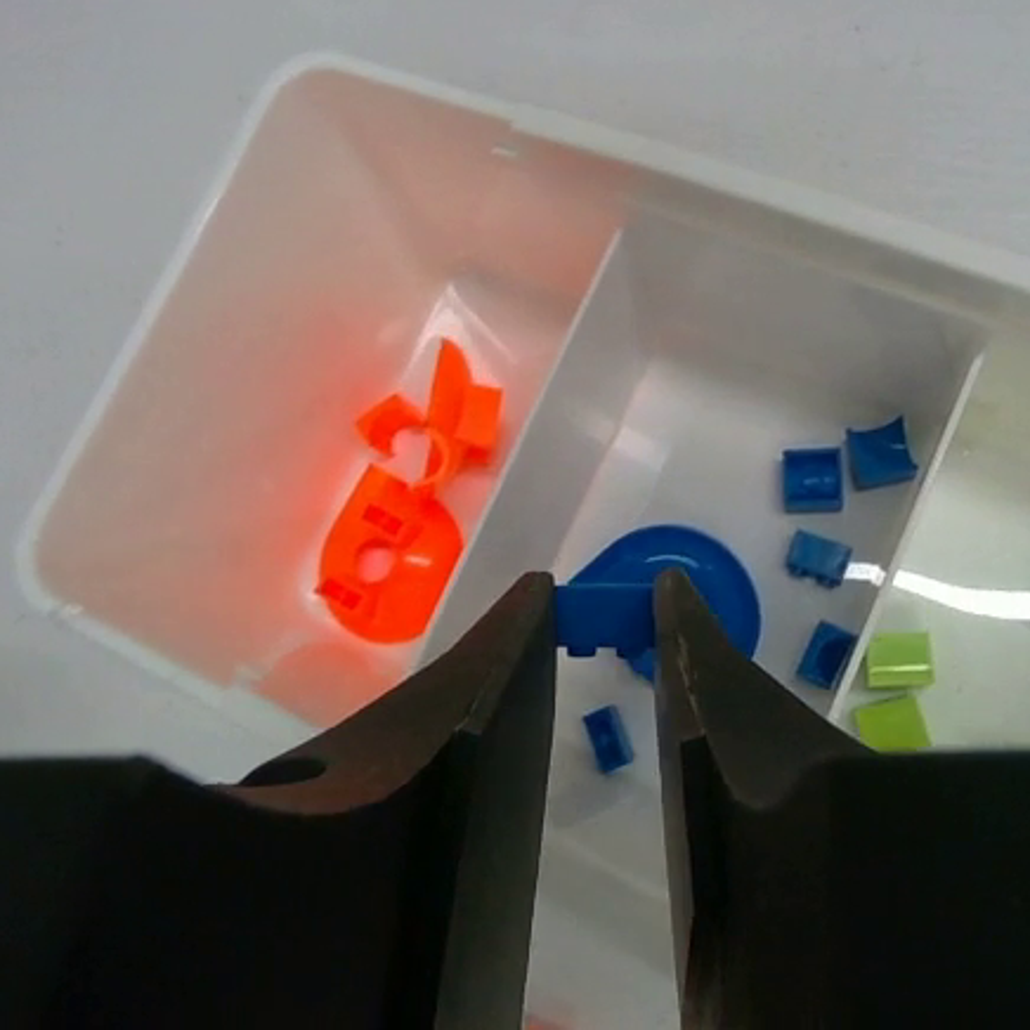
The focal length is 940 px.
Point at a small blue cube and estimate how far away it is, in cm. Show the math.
Location: (603, 724)
Edge pixels: (598, 709), (618, 769)
Apparent size = √((618 - 598)² + (769 - 709)²) = 63 px
True size ≈ 1.7 cm
Depth = focal length · true size / apparent size = 940 · 1.7 / 63 = 25.4 cm
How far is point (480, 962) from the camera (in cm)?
7.8
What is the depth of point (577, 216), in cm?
22.8
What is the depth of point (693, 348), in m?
0.270
